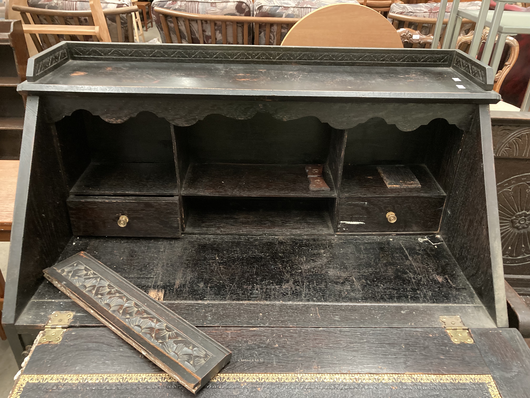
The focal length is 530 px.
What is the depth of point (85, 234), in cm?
104.1
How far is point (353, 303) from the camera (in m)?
0.90
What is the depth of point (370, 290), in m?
0.93
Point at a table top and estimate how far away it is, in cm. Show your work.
Location: (259, 71)
Opposite edges: (29, 68), (489, 75)
Size in pixels = sqrt((489 - 29)^2 + (75 - 68)^2) = 460 px
True size ≈ 87.0 cm
Depth = focal length * true size / size in pixels = 530 * 87.0 / 460 = 100.2 cm
